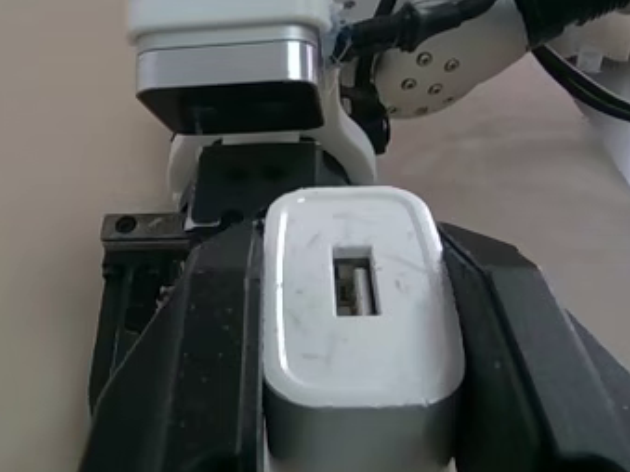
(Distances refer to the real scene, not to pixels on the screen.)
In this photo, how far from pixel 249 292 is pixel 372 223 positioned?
0.069ft

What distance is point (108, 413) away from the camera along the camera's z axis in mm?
65

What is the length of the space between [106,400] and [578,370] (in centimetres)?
4.3

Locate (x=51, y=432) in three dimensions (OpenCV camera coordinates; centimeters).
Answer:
(-7.6, 5.6, 21.0)

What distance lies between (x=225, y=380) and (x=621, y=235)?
0.24 m

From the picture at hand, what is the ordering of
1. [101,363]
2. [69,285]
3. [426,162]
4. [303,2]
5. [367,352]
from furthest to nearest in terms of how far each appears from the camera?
[426,162] > [69,285] > [101,363] > [303,2] > [367,352]

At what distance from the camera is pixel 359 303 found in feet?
0.28

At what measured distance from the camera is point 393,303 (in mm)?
84

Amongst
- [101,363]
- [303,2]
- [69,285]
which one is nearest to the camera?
[303,2]

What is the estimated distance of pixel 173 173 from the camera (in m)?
0.23

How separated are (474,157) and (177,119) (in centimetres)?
16.9

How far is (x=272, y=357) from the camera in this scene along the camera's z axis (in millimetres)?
79

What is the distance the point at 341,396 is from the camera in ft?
0.25

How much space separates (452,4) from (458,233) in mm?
160

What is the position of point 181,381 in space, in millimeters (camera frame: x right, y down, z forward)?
(-12, 13, 68)

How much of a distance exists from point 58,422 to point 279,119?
0.359ft

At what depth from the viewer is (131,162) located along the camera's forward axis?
12.16 inches

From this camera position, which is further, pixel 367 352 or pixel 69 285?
pixel 69 285

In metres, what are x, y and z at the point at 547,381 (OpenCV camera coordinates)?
(0.021, 0.013, 0.068)

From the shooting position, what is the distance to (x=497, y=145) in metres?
0.32

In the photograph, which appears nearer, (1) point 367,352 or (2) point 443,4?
(1) point 367,352

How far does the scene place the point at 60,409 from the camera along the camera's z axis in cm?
21.6

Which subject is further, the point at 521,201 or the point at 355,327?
the point at 521,201
